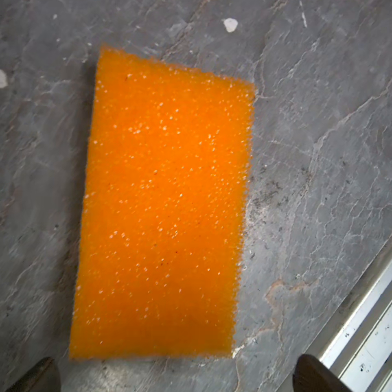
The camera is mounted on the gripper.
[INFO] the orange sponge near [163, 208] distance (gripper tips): 5.8 cm
